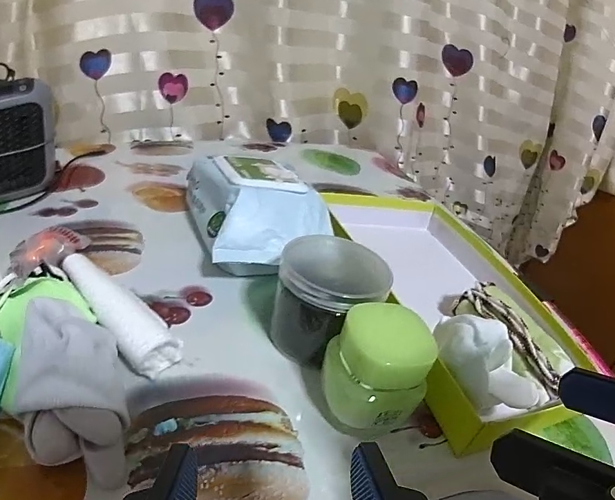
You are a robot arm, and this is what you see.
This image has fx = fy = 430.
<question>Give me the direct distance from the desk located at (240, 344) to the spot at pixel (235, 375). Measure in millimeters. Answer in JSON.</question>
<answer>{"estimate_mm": 28}</answer>
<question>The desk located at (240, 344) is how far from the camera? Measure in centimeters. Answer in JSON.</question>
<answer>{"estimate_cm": 26.7}</answer>
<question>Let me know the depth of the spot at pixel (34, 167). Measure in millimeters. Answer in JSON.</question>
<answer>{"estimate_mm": 382}</answer>
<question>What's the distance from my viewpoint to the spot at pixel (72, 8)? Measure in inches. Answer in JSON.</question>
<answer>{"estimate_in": 18.5}</answer>
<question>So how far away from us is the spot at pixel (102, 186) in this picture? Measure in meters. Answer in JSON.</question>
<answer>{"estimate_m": 0.440}</answer>
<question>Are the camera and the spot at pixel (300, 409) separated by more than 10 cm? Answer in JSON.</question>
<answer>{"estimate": true}</answer>
